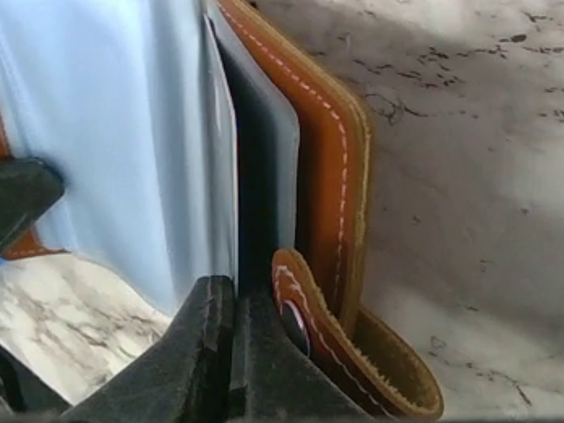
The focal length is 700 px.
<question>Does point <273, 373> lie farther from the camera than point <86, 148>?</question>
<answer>no</answer>
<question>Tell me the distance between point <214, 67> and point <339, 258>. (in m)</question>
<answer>I get 0.052 m.</answer>
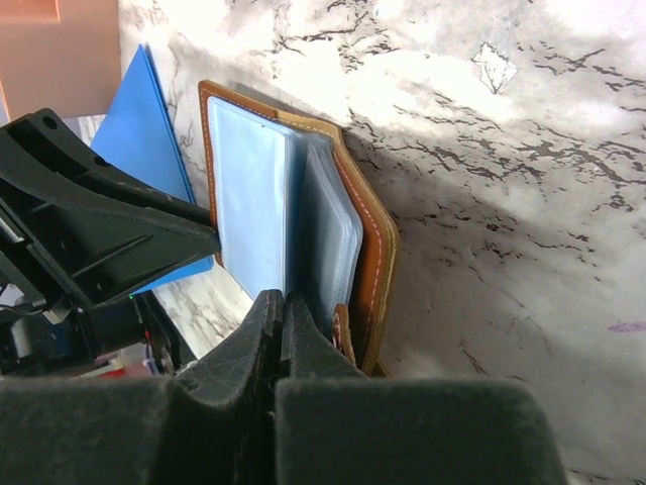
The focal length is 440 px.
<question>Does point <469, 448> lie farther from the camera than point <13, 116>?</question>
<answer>no</answer>
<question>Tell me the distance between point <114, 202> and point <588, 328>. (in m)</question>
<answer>I get 0.209 m.</answer>
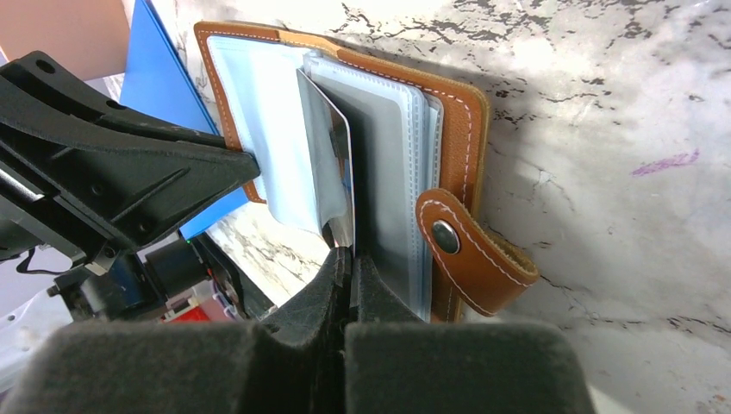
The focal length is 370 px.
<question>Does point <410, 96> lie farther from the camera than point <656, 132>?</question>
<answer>yes</answer>
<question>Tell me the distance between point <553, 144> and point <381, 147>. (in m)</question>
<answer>I get 0.050 m.</answer>
